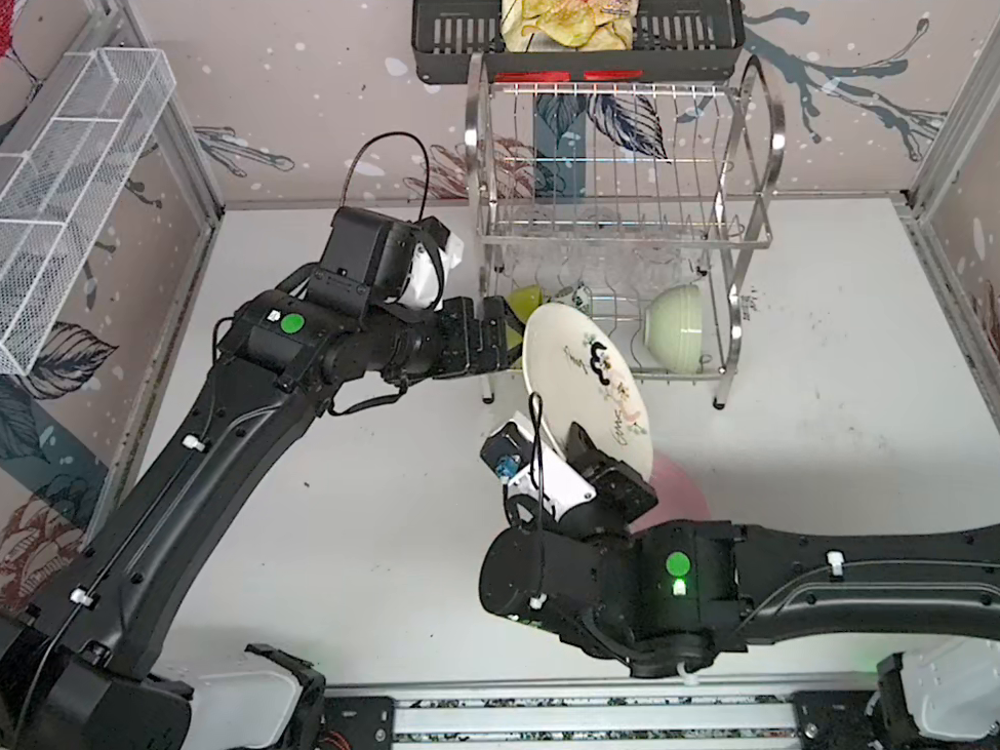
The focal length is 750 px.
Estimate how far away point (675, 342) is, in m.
0.906
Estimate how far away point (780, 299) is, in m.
1.110
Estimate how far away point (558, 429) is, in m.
0.674
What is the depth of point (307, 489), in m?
0.920
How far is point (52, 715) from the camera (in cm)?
37.4
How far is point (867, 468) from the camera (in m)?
0.950
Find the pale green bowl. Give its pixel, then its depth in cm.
(675, 324), 90.5 cm
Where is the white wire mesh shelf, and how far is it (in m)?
(9, 264), 0.748 m
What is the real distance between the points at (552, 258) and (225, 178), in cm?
58.5
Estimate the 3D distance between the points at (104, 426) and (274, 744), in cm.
54.2
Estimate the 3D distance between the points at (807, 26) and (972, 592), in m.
0.824
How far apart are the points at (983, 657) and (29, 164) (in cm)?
96.7
